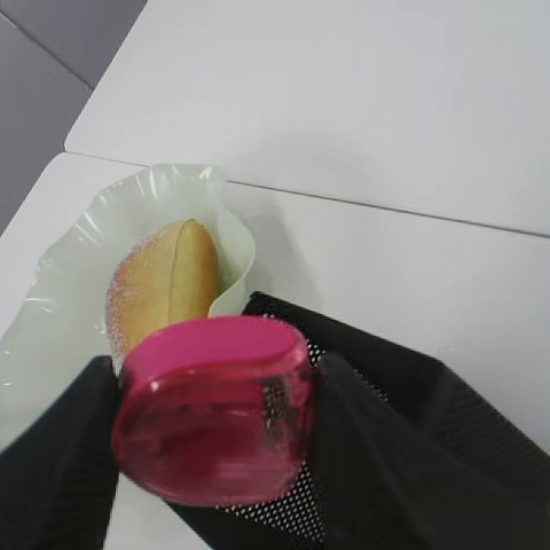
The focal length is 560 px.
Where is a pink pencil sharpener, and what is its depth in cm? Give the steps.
Pixel: (213, 410)
Edge pixels: (118, 411), (311, 411)
Size in the image = 311 - 118 = 193 px
Real size: about 3.6 cm
Distance from the camera = focal length * real size / size in the image = 560 * 3.6 / 193 = 10.4 cm
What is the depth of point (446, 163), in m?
0.30
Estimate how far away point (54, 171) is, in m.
0.68
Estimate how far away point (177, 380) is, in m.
0.10
